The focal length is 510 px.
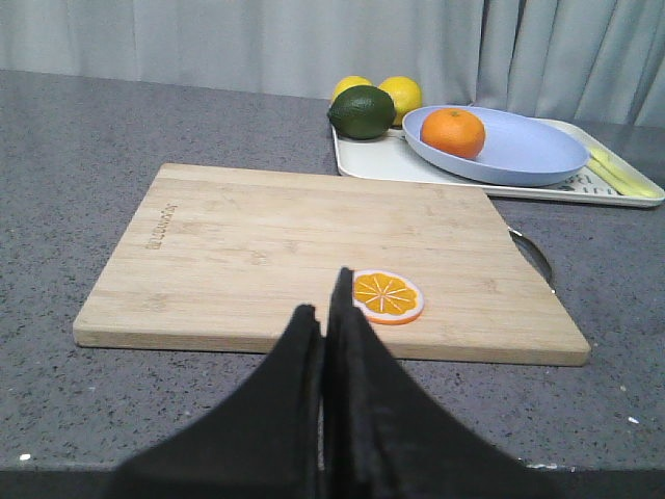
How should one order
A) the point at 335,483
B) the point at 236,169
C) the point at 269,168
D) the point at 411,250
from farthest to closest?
the point at 269,168 > the point at 236,169 > the point at 411,250 > the point at 335,483

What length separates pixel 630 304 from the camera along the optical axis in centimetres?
41.5

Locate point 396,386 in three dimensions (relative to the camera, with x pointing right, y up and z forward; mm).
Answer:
(10, -26, 84)

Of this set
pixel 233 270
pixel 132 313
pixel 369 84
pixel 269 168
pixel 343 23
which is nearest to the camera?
pixel 132 313

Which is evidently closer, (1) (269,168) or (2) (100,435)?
(2) (100,435)

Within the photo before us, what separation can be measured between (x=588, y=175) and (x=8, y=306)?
2.054ft

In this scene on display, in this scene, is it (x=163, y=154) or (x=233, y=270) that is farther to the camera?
(x=163, y=154)

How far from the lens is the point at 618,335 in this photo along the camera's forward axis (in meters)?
0.379

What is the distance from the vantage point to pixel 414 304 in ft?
1.157

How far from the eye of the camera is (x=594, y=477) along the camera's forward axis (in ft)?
0.911

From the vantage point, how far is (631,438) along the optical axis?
0.298m

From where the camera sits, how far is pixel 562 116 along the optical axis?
2.831ft

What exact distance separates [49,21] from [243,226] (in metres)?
0.544

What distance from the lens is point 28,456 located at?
0.250 meters

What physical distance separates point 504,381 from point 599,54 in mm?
684

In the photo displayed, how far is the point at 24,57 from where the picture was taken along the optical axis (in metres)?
0.764

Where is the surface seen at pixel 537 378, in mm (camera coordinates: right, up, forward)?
(132, -98, 331)

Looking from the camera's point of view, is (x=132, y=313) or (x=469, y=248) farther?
(x=469, y=248)

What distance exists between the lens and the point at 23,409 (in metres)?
0.273

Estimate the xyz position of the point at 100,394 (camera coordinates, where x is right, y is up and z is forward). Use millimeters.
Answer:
(-130, -93, 286)

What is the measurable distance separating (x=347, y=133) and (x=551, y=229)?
27.1cm

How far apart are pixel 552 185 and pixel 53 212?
1.726ft

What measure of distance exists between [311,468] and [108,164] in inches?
20.63
